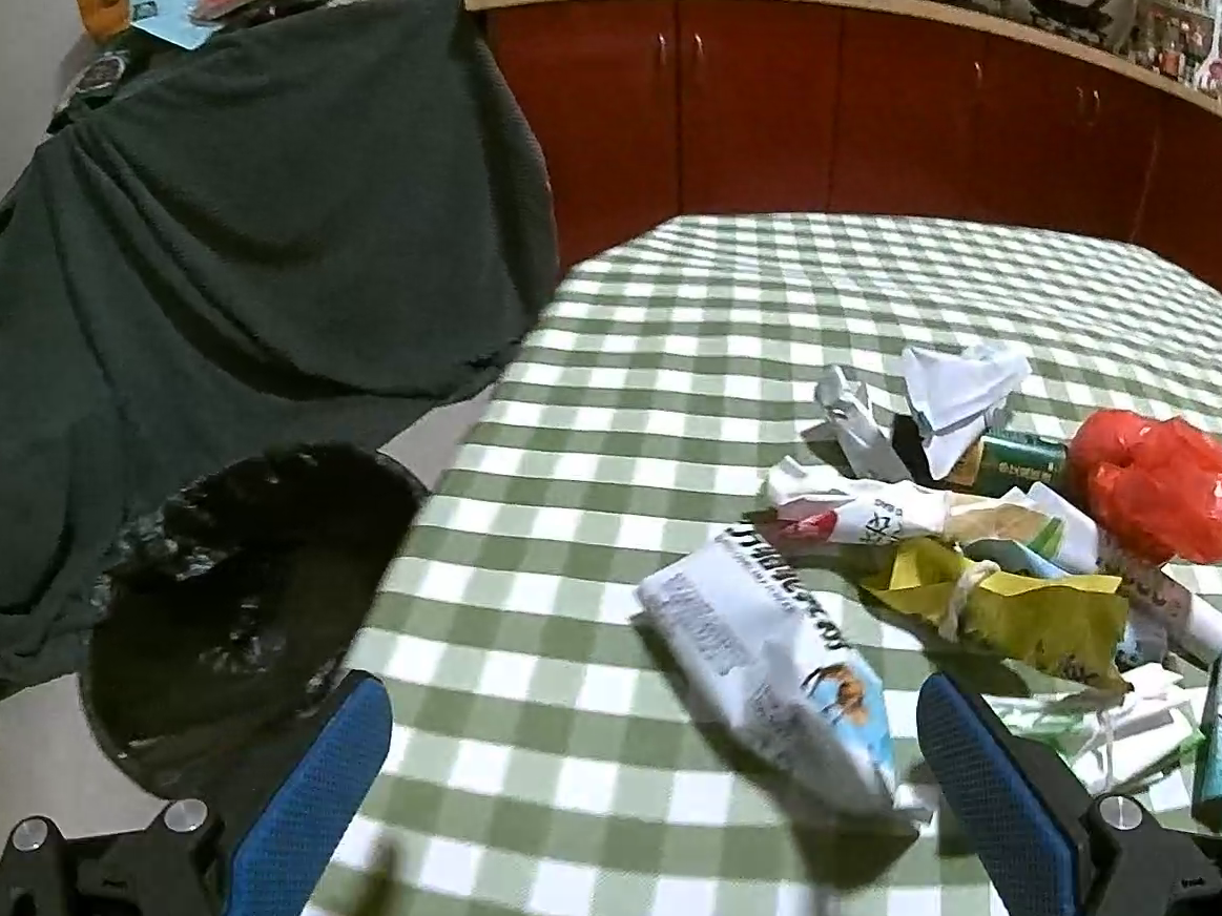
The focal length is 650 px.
Left/right direction to push the dark cloth at (296, 238) to the white snack wrapper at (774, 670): right.
versus the white snack wrapper, the dark cloth at (296, 238) in camera depth: farther
In image terms, the vertical direction the white snack wrapper must move to reach the dark cloth at (296, 238) is up.
